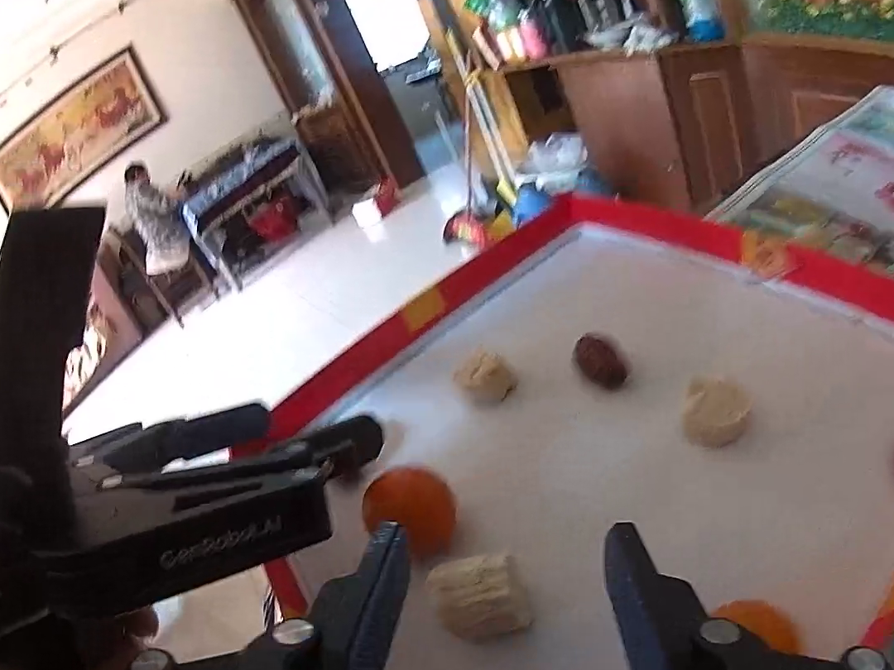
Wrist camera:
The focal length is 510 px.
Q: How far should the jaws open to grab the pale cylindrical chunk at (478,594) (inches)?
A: 1.0 inches.
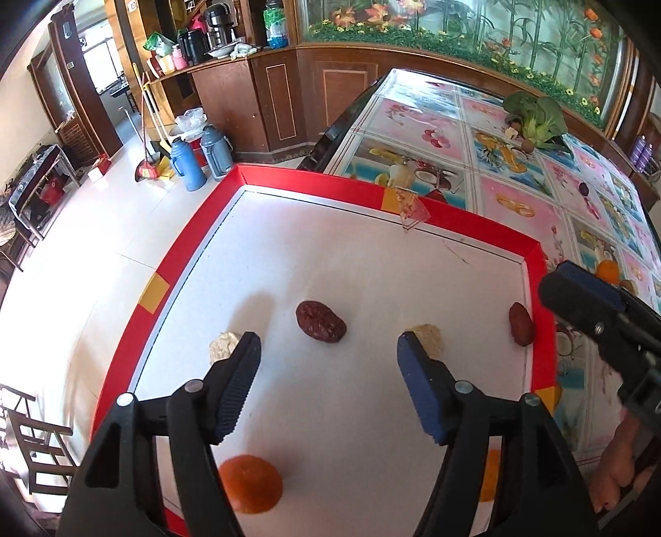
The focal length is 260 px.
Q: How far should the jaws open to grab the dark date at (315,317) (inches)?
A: 0.7 inches.
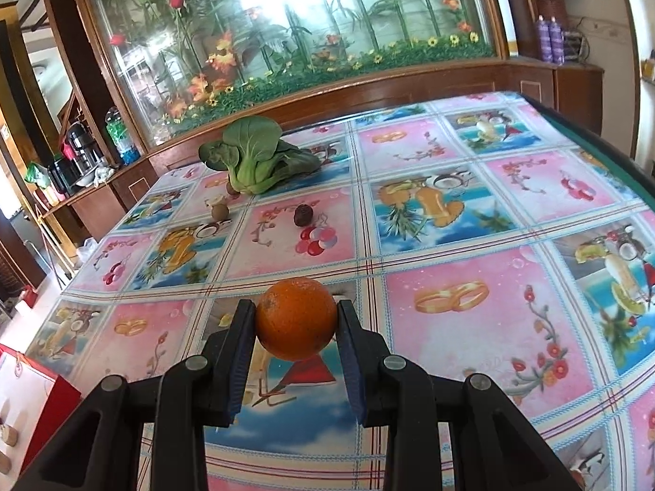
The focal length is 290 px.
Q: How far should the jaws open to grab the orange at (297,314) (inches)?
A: 1.2 inches.
